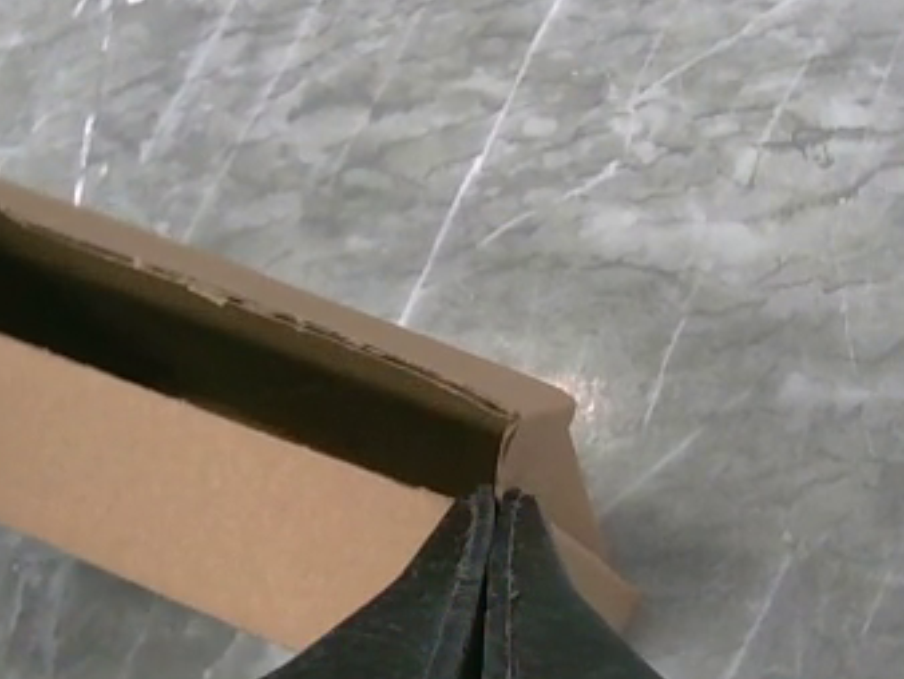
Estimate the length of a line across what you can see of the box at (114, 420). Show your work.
Real size ≈ 5.6 cm
Endpoints: (65, 549), (181, 247)
Size in pixels = √((181 − 65)² + (549 − 247)²) = 324 px
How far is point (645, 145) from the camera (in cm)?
30.0
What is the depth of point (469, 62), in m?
0.317
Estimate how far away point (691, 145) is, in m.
0.297
